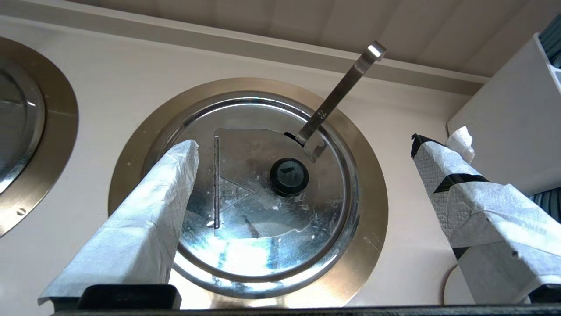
the black knob observed depth (cm): 31.6
the black knob width estimate (cm): 4.3
the lid at (22, 106) distance from viewpoint (cm): 31.4
